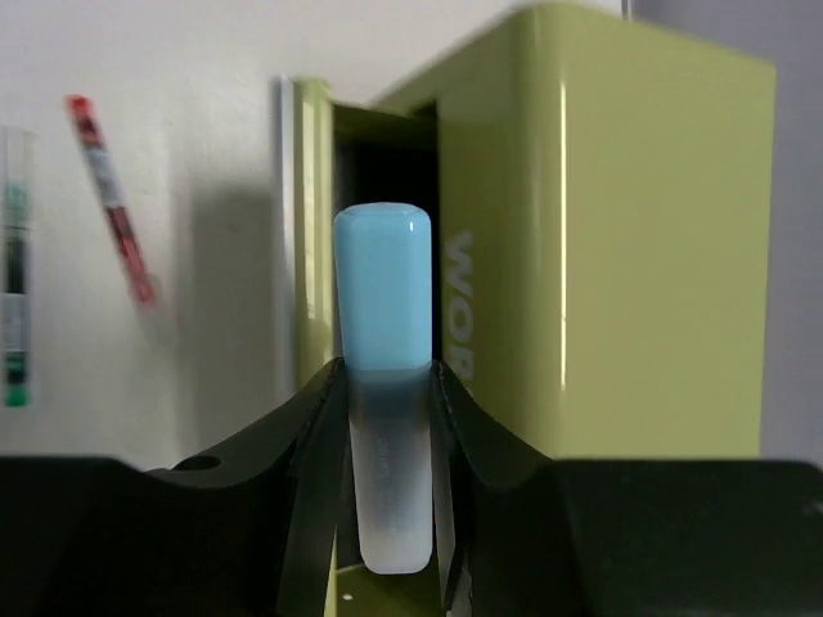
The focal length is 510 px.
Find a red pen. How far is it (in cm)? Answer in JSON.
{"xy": [81, 108], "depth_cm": 26.2}
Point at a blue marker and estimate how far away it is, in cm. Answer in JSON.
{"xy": [381, 238], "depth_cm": 12.2}
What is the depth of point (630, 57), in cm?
17.5
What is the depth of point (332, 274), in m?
0.20
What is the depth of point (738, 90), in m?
0.21
